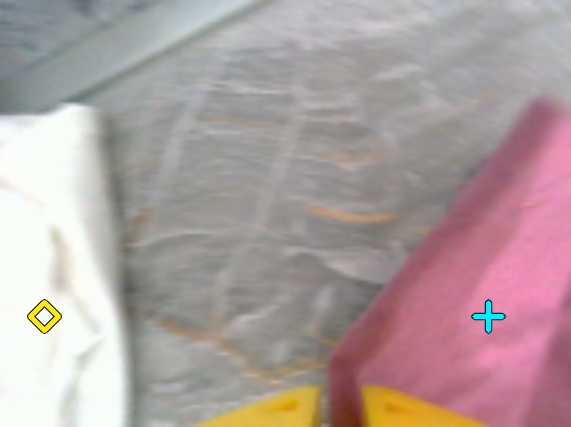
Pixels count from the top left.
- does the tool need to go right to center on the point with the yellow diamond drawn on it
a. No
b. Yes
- a
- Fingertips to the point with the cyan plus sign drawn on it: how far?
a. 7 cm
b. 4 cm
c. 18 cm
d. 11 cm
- b
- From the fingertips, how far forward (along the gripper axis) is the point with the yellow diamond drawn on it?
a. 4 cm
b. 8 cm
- a
